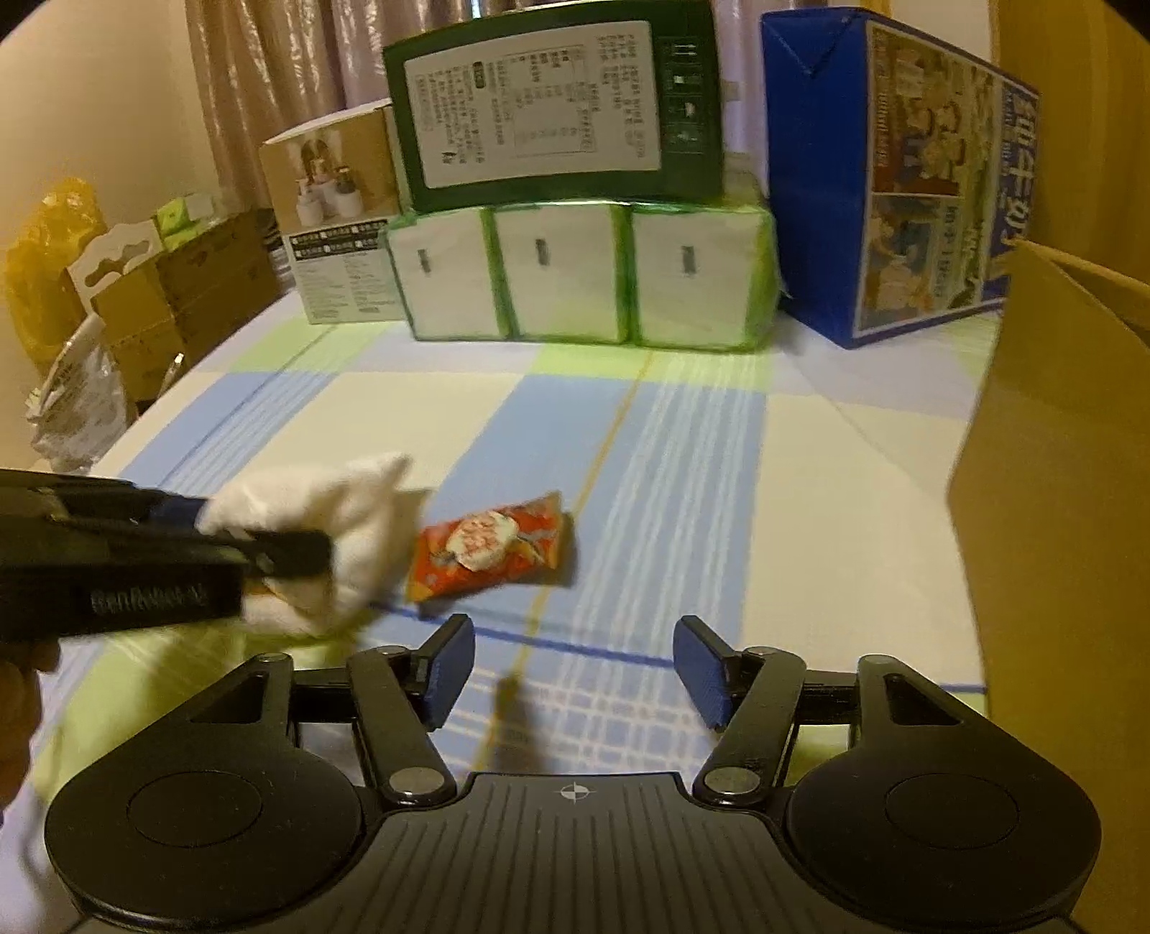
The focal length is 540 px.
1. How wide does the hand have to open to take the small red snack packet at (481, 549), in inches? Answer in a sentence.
The real-world width of the small red snack packet at (481, 549) is close to 1.2 in.
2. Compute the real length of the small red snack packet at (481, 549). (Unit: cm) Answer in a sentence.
The object referred to as the small red snack packet at (481, 549) is roughly 6.3 cm long.
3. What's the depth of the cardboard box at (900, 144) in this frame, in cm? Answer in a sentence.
The camera sees the cardboard box at (900, 144) at a depth of 22.9 cm.
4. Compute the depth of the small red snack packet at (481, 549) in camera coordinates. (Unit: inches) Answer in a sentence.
From the lens, the small red snack packet at (481, 549) is about 7.9 in away.
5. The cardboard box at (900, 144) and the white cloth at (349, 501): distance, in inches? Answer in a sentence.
The distance separating the cardboard box at (900, 144) and the white cloth at (349, 501) is roughly 14.0 in.
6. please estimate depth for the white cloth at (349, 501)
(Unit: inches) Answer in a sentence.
The depth of the white cloth at (349, 501) is 7.5 in.
